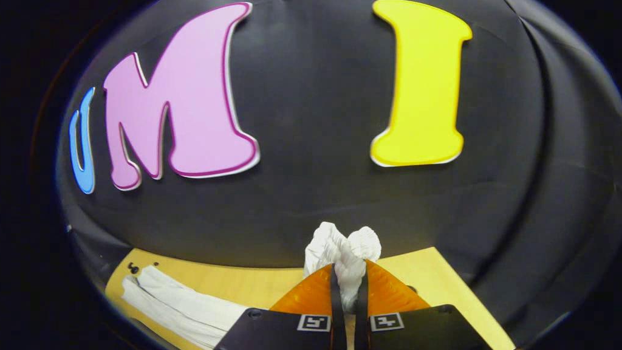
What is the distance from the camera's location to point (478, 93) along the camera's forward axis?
0.24 metres

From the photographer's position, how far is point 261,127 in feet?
0.86

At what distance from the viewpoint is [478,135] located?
0.934ft

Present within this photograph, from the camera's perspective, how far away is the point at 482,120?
266 mm

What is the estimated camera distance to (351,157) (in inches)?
11.98

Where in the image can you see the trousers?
[344, 246]

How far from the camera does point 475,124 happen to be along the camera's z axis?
0.27m

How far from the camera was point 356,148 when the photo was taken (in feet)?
0.97

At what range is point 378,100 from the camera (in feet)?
0.82
